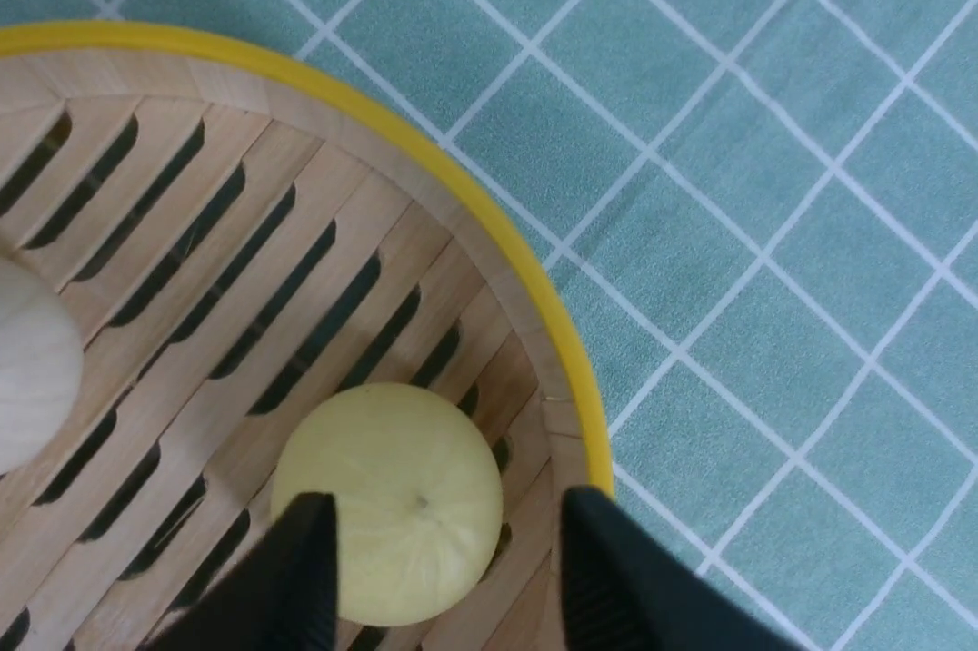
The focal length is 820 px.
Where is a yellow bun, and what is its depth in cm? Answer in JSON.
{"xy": [396, 478], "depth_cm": 17.8}
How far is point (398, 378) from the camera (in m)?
0.21
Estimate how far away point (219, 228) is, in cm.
21.3
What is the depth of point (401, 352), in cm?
21.6
